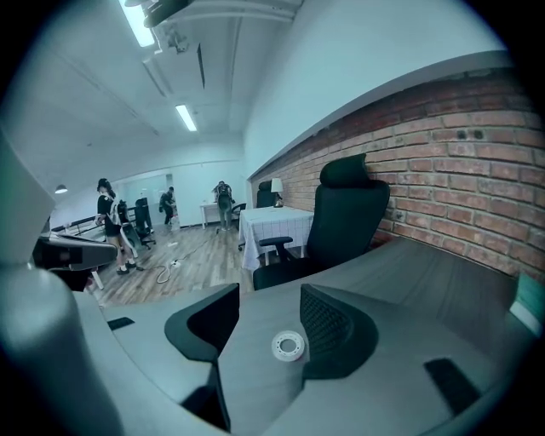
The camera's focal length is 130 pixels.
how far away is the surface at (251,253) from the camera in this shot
roughly 93.5 cm
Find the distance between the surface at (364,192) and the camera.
roughly 52.4 cm
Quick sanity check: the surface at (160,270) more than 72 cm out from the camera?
yes
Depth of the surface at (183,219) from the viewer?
roughly 347.4 cm
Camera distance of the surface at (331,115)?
roughly 65.0 cm
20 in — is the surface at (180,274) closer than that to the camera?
no
